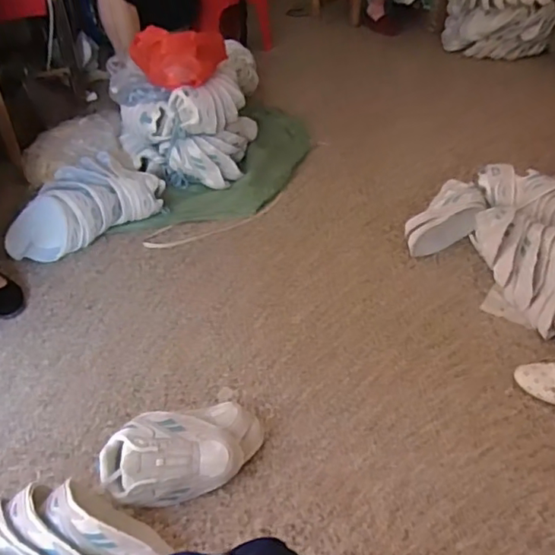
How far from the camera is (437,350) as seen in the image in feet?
3.886

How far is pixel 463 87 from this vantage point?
2.224 metres

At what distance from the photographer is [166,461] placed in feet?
2.961

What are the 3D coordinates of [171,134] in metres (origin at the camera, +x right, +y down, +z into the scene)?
(-0.288, -0.389, 1.538)

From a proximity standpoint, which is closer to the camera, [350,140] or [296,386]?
[296,386]

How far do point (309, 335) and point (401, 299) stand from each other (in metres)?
0.240

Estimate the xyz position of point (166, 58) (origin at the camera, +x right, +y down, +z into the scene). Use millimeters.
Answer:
(-280, -551, 1423)

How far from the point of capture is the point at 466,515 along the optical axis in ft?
3.008

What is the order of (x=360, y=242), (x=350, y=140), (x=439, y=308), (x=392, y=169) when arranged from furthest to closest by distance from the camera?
(x=350, y=140) → (x=392, y=169) → (x=360, y=242) → (x=439, y=308)

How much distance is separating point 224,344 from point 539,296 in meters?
0.674

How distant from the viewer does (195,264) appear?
4.557 feet

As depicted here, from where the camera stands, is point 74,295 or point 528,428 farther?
point 74,295

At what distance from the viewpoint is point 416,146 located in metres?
1.882

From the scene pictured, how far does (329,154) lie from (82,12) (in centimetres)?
98.4

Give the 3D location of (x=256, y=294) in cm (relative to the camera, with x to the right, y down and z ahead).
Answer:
(-4.9, 4.0, 131.8)

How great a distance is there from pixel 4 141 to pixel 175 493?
113.7 cm

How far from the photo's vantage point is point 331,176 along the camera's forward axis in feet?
5.546

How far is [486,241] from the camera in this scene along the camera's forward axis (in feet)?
4.348

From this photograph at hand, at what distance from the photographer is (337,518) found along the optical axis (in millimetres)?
922

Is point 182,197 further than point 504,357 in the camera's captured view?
Yes

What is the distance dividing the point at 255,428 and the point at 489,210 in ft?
2.552

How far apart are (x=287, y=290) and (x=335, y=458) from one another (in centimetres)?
44.5

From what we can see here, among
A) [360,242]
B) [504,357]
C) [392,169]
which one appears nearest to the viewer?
[504,357]
